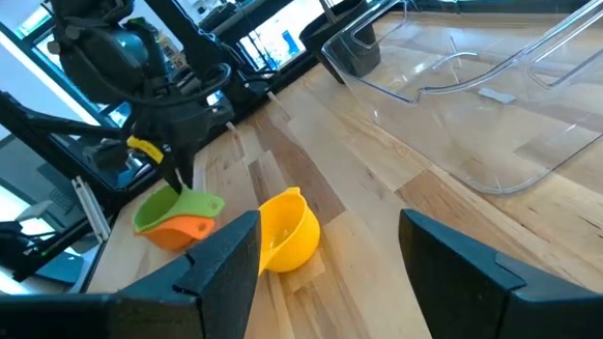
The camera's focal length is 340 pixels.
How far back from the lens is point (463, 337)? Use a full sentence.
Point (463, 337) has a depth from the camera of 7 cm.
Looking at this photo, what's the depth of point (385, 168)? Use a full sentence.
Point (385, 168) has a depth from the camera of 34 cm.
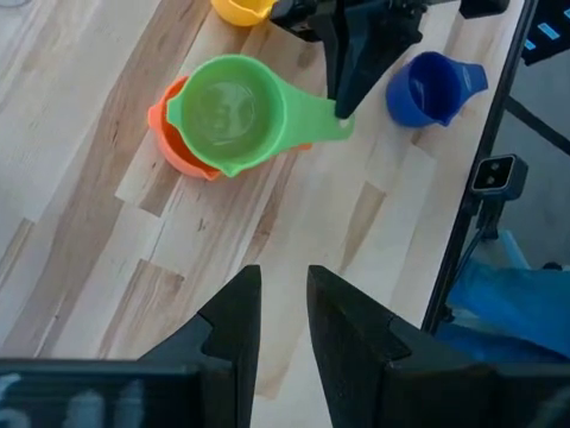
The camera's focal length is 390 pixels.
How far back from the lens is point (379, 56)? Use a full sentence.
Point (379, 56) has a depth from the camera of 29 cm.
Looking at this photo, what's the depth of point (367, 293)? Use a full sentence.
Point (367, 293) has a depth from the camera of 43 cm.
